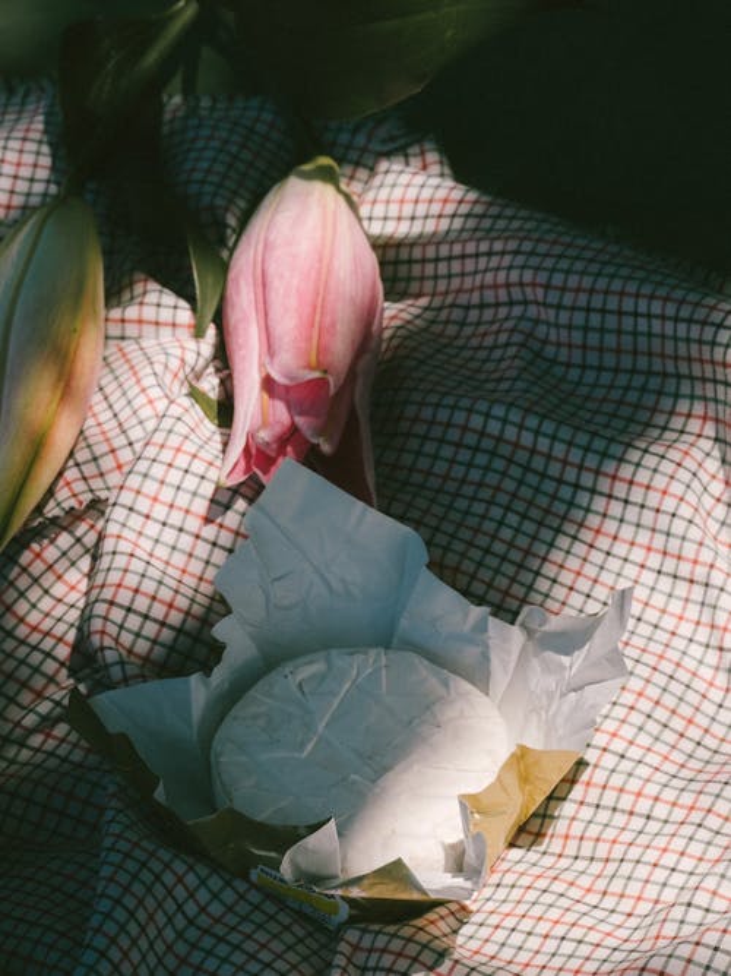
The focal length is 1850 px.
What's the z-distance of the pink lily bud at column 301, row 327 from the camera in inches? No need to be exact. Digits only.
24
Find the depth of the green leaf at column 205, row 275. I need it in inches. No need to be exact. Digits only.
27
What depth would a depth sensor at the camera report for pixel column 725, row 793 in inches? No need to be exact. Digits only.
24
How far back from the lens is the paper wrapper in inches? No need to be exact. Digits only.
25
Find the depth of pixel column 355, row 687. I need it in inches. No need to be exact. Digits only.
23
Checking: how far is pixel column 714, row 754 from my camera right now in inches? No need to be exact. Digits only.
24
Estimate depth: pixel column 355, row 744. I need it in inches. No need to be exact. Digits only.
23
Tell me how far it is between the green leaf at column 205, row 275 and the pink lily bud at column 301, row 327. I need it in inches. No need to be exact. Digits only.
3
